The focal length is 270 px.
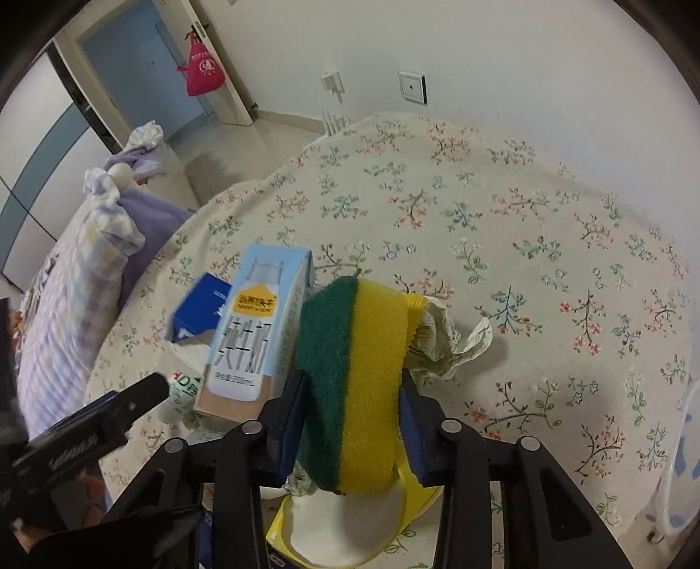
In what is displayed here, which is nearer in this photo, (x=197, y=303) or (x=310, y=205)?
(x=197, y=303)

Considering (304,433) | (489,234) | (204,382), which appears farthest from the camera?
(489,234)

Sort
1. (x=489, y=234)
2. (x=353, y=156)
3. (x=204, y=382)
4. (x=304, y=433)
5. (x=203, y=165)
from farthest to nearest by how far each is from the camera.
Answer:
(x=203, y=165) → (x=353, y=156) → (x=489, y=234) → (x=204, y=382) → (x=304, y=433)

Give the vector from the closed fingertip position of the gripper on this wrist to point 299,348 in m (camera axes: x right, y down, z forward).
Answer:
(-0.027, -0.016, 0.003)

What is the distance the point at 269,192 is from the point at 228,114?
2137 millimetres

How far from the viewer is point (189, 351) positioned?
0.178 m

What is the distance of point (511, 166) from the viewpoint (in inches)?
9.60

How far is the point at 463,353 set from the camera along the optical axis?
0.482 ft

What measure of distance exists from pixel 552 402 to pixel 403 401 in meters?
0.135

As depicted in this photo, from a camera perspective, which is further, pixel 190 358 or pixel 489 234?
pixel 489 234

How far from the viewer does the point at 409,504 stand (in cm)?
9.1

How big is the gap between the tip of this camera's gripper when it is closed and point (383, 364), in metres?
0.028

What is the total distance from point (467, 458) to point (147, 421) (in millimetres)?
310

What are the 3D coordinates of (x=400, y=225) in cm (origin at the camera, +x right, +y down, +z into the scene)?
(4.8, -8.0, 25.2)

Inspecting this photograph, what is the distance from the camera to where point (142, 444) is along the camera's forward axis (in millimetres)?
202

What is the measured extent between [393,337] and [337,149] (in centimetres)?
32.7

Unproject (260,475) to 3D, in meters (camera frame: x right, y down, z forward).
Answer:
(-0.027, 0.049, 0.064)

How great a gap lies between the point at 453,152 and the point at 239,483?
1.162 feet

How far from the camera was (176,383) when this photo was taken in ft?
0.597

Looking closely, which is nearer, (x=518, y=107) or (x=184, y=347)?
(x=184, y=347)

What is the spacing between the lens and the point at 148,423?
0.699ft

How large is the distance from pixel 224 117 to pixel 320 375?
2590 mm

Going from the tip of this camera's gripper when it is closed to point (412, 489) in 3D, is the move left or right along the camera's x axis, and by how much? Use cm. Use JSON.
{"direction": "right", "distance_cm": 2.5}

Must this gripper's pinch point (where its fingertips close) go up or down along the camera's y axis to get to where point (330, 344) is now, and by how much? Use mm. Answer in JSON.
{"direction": "up", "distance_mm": 21}

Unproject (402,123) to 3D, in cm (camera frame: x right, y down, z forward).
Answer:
(7.8, -28.4, 34.1)

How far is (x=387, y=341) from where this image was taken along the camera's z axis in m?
0.112

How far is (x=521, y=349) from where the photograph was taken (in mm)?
169
